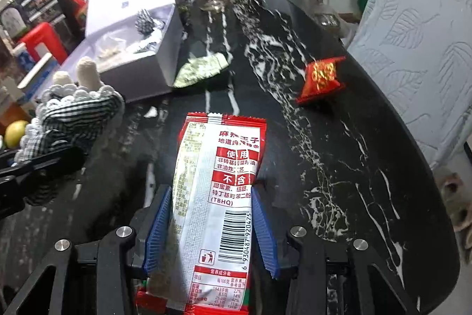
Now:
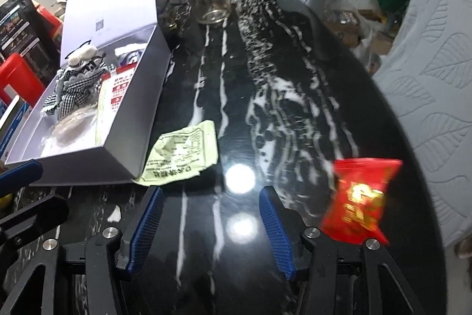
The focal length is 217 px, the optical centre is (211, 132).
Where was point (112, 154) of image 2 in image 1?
[159, 64]
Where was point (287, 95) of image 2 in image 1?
[271, 43]
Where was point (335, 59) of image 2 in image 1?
[304, 26]
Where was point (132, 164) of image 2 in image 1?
[168, 78]
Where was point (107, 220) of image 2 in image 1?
[144, 118]
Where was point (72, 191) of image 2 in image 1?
hidden
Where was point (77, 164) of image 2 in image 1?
[123, 77]
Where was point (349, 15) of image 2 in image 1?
[329, 18]
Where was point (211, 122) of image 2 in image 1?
[222, 54]
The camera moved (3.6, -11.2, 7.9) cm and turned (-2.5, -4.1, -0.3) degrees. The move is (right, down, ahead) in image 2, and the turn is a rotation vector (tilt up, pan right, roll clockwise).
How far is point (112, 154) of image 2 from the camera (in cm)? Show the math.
In image 1: (159, 64)
Lens distortion: too large to triangulate
Depth ≈ 16.2 cm
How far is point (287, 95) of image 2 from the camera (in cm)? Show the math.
In image 1: (271, 43)
Lens distortion: too large to triangulate
Depth ≈ 21.2 cm
